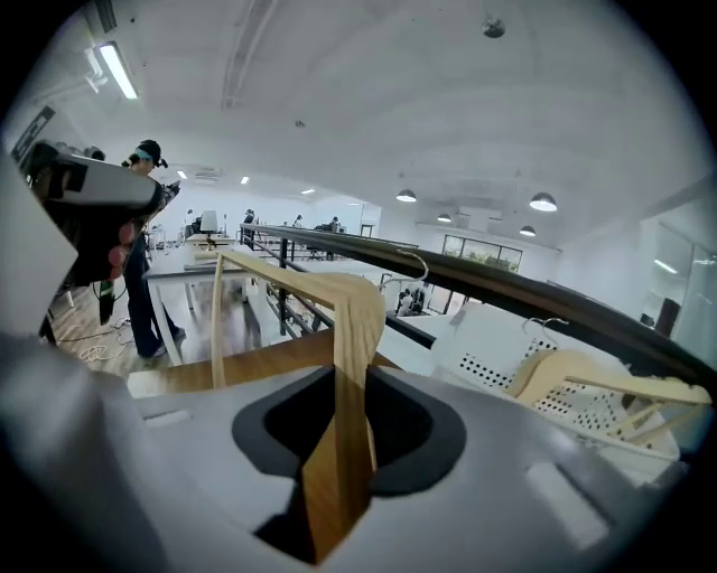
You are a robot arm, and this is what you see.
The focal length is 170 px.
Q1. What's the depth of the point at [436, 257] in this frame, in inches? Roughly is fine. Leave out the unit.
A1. 16

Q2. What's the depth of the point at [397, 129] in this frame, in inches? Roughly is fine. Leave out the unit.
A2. 112

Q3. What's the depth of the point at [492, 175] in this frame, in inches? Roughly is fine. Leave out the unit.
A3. 126

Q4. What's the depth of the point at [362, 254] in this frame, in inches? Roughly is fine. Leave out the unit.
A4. 23

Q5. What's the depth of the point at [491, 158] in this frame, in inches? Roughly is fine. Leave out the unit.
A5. 105

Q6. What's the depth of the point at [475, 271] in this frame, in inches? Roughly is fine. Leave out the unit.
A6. 13

